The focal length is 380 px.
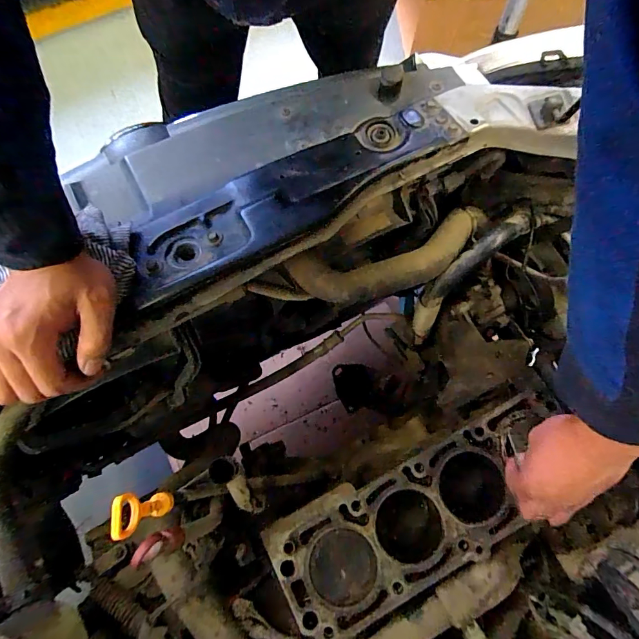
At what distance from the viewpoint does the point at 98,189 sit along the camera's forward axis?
45.0cm

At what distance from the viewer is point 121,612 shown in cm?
51.0

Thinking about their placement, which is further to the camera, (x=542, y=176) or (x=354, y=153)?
(x=542, y=176)

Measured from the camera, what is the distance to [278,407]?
3.714ft

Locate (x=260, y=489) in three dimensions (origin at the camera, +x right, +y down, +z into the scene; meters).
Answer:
(-0.074, 0.218, 0.501)

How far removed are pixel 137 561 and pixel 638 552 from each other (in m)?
0.563

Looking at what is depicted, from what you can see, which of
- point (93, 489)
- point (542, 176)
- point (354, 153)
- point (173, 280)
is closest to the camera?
point (173, 280)

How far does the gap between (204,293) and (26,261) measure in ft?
0.445

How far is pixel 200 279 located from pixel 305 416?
2.704 ft

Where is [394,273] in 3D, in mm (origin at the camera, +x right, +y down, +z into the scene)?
(88, -54, 437)

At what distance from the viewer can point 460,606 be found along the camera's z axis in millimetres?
447

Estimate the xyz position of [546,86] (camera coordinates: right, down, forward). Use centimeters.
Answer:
(25.5, -26.1, 40.9)

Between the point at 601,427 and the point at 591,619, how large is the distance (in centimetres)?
39.7

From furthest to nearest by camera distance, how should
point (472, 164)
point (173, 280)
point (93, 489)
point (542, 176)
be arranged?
point (93, 489), point (542, 176), point (472, 164), point (173, 280)

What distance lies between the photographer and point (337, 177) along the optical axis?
1.317 feet

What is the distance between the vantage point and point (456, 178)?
476 millimetres

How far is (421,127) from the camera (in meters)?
0.419

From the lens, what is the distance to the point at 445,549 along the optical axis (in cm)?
46.2

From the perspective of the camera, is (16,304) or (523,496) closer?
(16,304)

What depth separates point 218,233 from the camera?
38.9cm

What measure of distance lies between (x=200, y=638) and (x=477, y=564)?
13.15 inches

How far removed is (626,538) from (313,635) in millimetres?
409
